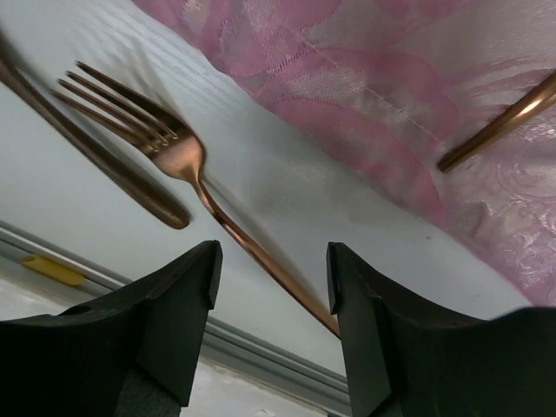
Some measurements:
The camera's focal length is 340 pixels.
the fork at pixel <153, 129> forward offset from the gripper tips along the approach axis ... 34 mm
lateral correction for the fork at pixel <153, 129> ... left
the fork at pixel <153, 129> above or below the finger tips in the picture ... above
